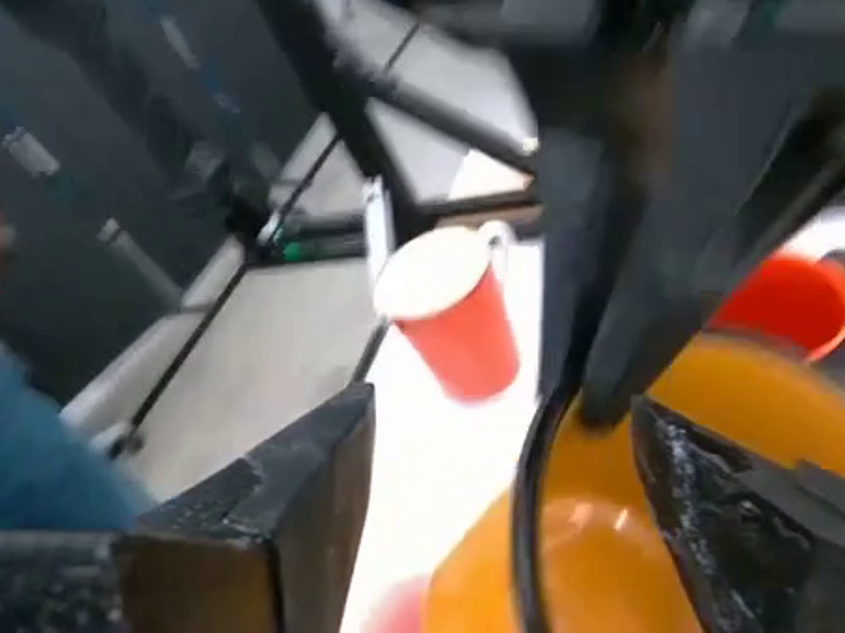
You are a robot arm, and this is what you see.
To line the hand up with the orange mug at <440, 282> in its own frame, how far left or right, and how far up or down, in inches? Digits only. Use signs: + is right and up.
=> [-0.3, -3.5]
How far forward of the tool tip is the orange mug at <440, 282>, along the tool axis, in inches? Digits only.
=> 13.0
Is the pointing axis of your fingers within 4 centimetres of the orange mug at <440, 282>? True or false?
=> False
